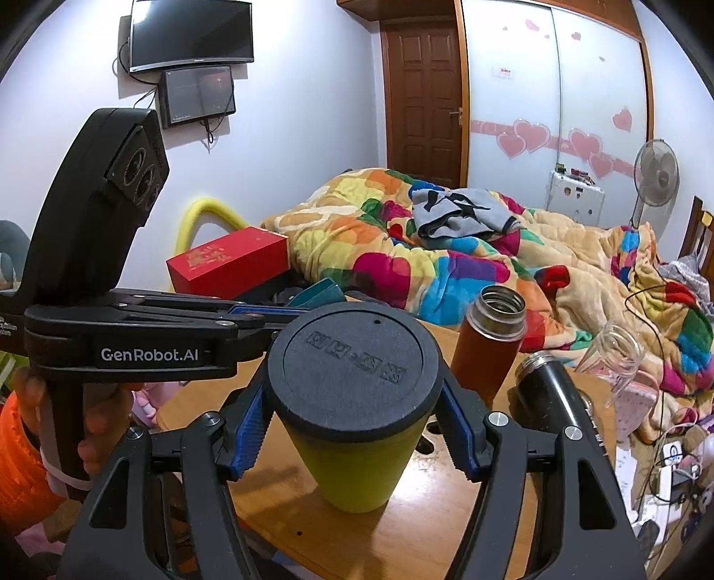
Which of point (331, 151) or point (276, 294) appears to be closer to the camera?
point (276, 294)

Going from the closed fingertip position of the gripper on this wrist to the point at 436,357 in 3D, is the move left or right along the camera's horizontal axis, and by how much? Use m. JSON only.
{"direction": "right", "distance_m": 0.030}

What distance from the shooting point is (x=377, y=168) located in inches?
44.04

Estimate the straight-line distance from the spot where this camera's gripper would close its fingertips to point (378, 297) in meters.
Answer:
0.466

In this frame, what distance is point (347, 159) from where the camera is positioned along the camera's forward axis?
2.239 metres

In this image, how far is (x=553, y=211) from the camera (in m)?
1.295

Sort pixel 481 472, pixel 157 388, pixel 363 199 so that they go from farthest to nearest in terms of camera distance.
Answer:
pixel 363 199 → pixel 157 388 → pixel 481 472

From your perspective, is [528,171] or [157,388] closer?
[157,388]

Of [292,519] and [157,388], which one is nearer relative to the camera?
[292,519]

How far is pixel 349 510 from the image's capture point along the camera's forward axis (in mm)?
168

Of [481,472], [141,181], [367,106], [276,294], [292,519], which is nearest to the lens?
[481,472]

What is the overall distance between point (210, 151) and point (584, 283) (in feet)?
5.236

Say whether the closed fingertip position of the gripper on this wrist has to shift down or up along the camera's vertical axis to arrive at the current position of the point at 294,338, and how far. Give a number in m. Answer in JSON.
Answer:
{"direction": "up", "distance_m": 0.020}

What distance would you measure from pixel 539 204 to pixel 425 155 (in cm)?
132.0

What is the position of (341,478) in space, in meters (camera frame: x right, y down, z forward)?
(-0.004, 0.082, 0.105)

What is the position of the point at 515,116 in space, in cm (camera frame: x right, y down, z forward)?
(119.2, -130.4, 141.2)

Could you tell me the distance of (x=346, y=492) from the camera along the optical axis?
0.124 metres

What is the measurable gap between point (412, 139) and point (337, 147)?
932 millimetres

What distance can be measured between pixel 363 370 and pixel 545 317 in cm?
55.3

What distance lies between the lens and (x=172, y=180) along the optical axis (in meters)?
1.018

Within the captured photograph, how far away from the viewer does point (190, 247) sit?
122.8cm

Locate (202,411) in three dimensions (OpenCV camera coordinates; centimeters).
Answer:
(-17.2, 13.4, 26.8)

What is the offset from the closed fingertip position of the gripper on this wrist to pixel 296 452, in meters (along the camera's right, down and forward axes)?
(-0.054, 0.114, 0.103)

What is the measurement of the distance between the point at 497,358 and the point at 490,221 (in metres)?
0.635

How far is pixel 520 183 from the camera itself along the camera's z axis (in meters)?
1.672

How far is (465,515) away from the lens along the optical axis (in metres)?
0.166

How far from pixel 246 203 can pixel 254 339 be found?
1.586m
